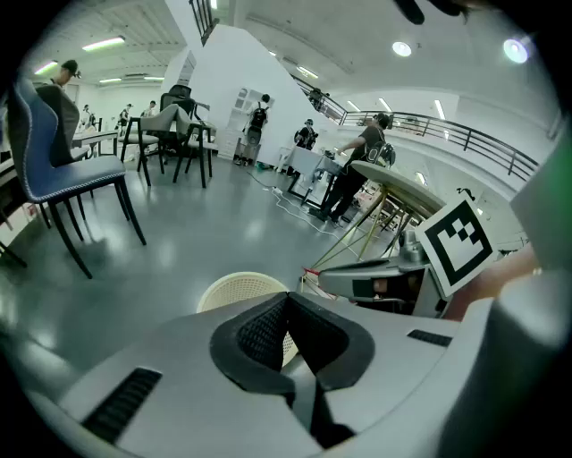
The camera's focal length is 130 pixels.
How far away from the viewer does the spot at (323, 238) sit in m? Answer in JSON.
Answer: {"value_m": 1.448}
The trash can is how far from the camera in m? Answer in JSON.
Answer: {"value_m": 0.416}
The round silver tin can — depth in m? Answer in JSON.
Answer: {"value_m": null}
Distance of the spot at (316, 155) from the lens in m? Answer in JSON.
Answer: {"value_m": 1.618}
